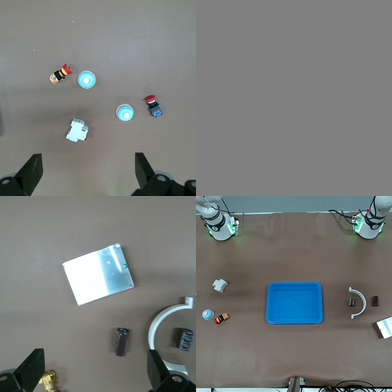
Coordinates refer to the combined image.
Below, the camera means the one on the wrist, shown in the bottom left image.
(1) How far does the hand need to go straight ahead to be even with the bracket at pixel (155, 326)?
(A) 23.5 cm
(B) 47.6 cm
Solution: (A)
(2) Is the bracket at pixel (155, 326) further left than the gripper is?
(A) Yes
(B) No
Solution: (B)
